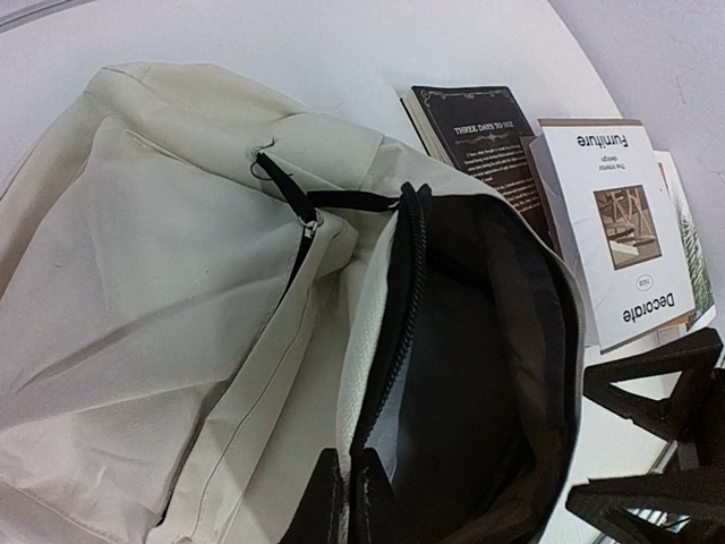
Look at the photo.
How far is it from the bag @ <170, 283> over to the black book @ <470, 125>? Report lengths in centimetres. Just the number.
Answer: 28.3
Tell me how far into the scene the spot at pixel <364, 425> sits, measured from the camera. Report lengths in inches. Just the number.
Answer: 3.3
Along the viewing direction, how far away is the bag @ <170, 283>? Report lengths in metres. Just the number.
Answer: 0.218
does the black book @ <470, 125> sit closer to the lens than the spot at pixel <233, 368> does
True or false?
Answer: False.
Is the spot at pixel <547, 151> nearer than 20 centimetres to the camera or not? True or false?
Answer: False.
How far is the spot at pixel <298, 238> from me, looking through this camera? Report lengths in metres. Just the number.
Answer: 0.238
